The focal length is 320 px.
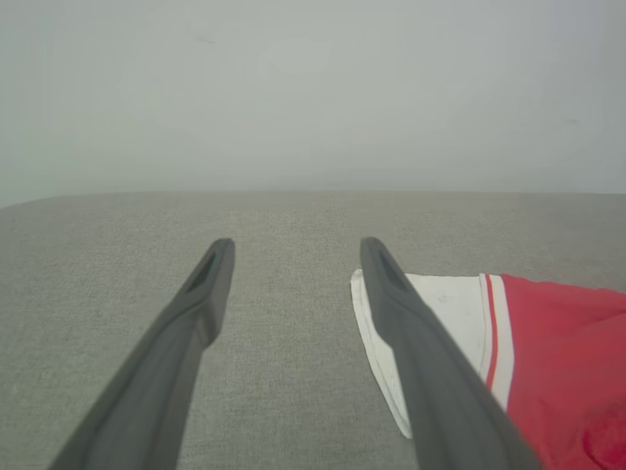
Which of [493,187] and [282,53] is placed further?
[493,187]

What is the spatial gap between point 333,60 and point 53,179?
0.52 meters

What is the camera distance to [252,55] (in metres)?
0.46

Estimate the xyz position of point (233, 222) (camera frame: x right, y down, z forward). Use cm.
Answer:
(-9.0, -1.4, 36.1)

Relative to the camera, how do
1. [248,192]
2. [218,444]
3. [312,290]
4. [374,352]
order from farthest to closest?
[248,192], [312,290], [374,352], [218,444]

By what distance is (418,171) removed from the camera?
24.09 inches

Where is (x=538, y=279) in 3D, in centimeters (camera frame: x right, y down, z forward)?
(22.0, 4.3, 31.2)

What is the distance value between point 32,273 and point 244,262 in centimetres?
19.5

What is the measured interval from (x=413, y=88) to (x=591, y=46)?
1.013ft

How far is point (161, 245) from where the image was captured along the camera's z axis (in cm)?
32.2

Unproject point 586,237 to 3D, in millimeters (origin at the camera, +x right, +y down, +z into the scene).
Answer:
(327, 3, 377)

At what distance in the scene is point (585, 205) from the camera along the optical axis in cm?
45.0

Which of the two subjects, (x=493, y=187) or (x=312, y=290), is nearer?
(x=312, y=290)

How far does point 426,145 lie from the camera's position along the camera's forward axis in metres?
0.58

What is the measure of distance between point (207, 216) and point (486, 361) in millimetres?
308

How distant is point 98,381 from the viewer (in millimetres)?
212

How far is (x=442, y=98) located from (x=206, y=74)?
38.3 cm

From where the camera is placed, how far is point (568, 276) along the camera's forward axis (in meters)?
0.32

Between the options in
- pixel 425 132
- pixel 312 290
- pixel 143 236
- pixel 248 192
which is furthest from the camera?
pixel 425 132

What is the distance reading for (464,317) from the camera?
0.27 metres

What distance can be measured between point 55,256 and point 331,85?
42.8 cm

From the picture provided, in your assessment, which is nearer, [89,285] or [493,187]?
[89,285]

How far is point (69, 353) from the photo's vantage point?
0.23 m
